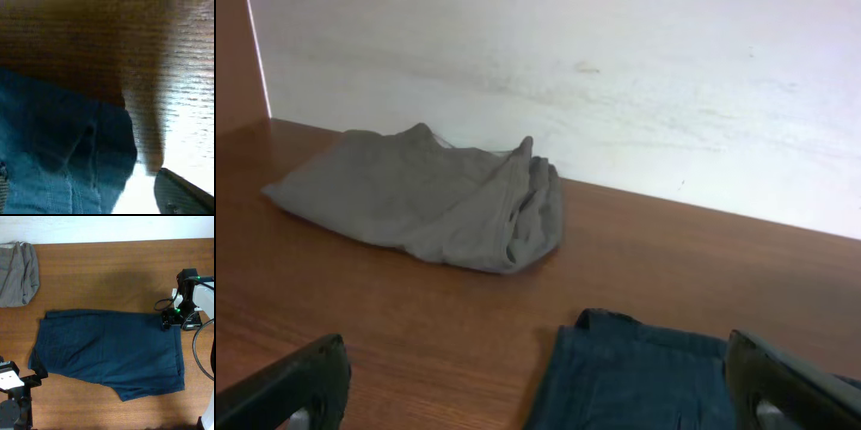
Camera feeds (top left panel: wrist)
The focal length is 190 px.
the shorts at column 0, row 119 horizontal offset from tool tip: left 34 millimeters
